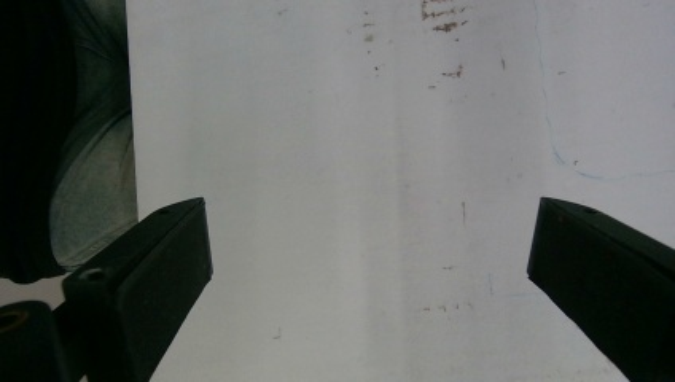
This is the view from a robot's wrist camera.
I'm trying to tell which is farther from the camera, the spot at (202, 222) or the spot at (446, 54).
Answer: The spot at (446, 54)
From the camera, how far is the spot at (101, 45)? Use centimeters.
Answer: 40.0 cm
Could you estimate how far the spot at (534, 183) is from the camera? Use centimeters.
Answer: 23.5 cm
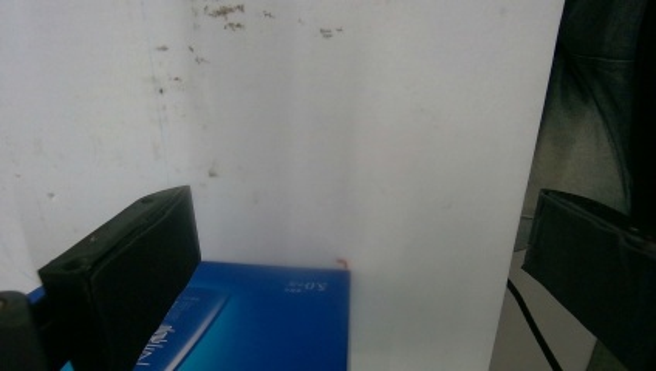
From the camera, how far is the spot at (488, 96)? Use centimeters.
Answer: 25.0 cm
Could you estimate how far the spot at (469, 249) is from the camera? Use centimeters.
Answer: 28.9 cm
